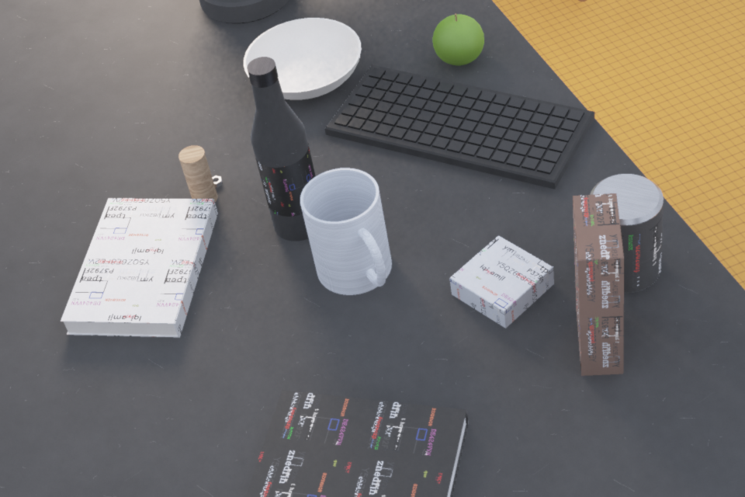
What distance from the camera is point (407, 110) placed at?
1.620 m

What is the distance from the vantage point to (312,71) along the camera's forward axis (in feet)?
5.639

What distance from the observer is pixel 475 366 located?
1353 millimetres

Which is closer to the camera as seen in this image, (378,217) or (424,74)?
(378,217)

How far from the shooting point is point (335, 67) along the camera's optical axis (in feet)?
5.639

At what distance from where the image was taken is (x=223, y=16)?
5.952 ft

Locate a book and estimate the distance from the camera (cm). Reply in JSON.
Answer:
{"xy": [141, 268], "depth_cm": 148.2}

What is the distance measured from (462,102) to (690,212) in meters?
1.113

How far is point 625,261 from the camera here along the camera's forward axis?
4.441ft

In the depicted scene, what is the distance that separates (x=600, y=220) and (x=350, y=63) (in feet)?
1.861

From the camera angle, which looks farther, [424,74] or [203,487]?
[424,74]

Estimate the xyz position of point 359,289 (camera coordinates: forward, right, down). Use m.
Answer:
(1.438, -0.014, 0.044)

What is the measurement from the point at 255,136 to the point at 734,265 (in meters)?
1.348

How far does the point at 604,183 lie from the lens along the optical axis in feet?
4.444

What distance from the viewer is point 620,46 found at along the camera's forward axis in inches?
117.31

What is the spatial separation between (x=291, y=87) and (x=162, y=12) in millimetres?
280

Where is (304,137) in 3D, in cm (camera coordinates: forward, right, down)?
(143.1, -7.3, -12.0)

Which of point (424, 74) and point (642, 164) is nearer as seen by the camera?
point (424, 74)

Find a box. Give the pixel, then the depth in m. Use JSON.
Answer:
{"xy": [502, 281], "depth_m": 1.391}
